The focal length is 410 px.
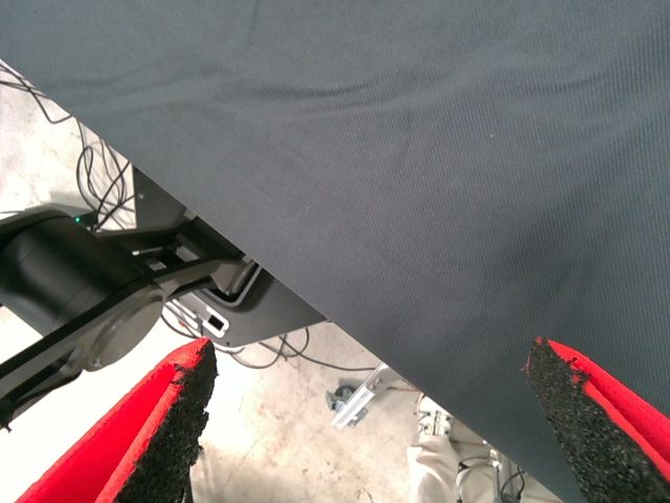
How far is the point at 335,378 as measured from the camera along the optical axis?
1.437 metres

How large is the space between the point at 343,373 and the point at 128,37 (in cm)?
134.3

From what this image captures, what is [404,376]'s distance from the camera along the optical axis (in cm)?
19.7

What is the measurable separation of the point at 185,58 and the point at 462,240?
0.468 ft

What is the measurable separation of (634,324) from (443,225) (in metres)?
0.085

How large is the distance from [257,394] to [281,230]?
1.527 metres

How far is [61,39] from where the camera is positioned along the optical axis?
189 mm

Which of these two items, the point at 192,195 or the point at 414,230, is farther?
the point at 192,195

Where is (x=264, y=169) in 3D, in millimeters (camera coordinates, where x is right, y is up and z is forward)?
(-33, 40, 182)

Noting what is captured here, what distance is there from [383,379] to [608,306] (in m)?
1.090

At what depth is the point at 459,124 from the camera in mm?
153

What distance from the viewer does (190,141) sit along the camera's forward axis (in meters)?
0.188

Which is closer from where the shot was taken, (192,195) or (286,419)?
(192,195)

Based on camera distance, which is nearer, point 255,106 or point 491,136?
point 491,136

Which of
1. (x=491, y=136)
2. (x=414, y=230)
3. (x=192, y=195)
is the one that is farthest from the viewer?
(x=192, y=195)

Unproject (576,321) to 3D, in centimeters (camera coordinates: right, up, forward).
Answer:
(9.8, -2.5, 16.4)

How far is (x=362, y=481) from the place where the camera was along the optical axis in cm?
157.5

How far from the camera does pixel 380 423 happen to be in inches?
57.10

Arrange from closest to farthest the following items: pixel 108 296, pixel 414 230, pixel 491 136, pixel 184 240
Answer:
pixel 491 136 < pixel 414 230 < pixel 108 296 < pixel 184 240

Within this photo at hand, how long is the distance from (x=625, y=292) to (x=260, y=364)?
1.483m

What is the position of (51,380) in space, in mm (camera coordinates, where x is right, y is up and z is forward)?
(-300, -128, 419)

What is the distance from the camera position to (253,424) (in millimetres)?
1643

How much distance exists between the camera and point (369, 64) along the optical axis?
0.155m
